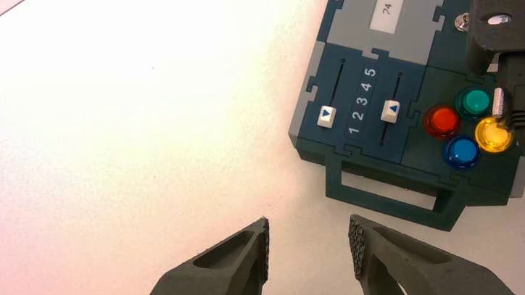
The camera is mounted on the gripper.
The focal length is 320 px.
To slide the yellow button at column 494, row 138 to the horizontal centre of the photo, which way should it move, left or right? left
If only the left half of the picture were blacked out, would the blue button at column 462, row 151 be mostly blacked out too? no
